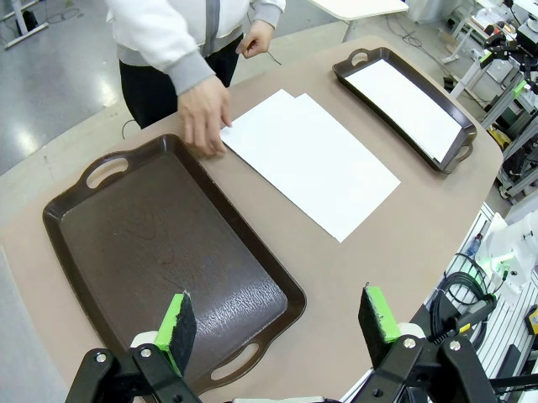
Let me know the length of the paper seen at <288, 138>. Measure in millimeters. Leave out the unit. 322
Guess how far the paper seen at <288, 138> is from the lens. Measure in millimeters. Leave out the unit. 601
